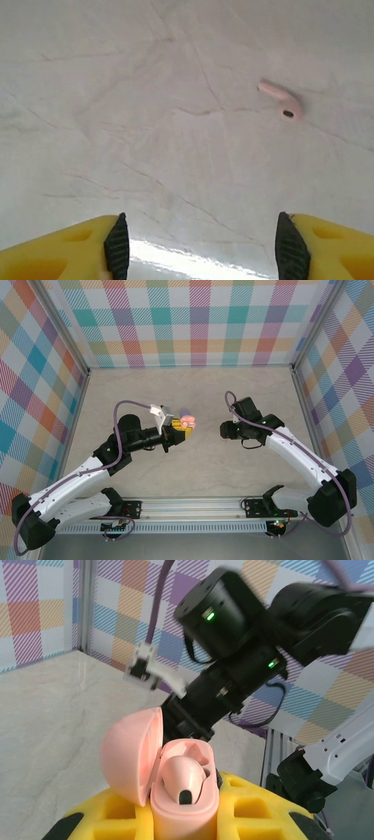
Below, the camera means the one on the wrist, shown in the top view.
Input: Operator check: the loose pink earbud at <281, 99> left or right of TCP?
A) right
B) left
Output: A) right
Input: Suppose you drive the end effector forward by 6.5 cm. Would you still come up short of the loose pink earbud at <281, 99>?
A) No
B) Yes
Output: B) Yes
